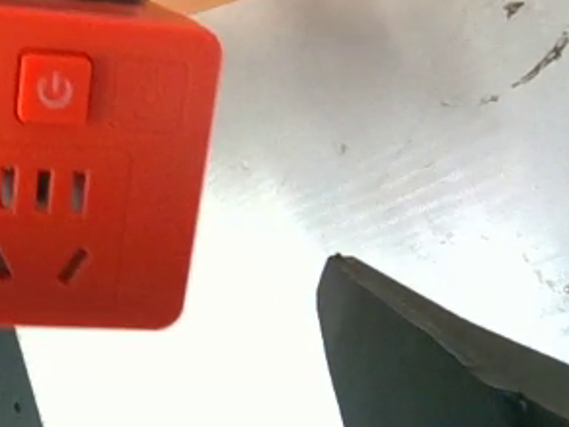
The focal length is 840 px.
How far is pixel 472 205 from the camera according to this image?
0.238 meters

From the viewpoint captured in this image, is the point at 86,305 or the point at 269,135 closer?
the point at 86,305

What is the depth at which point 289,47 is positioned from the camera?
0.268 m

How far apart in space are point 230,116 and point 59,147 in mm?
143

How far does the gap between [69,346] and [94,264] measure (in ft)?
0.626

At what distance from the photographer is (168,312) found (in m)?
0.156

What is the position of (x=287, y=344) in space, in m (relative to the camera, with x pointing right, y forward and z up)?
(-0.001, 0.271, -0.041)

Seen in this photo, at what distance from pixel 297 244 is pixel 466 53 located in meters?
0.075

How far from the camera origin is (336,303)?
0.482ft

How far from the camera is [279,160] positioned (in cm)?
27.1

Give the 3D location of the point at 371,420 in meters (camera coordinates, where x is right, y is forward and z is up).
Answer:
(0.012, 0.130, -0.030)

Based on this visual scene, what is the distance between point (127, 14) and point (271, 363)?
0.508 feet

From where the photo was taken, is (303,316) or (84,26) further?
(303,316)

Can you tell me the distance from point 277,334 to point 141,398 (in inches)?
2.62

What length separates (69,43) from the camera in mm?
136

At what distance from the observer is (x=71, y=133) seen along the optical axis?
140 millimetres

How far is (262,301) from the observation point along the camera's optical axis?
276mm

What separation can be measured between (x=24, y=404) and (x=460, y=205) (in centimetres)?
20.7

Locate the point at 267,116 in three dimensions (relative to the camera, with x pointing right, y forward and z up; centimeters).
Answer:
(-0.6, 27.3, 3.1)

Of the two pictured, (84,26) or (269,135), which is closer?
(84,26)

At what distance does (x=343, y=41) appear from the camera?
0.843ft
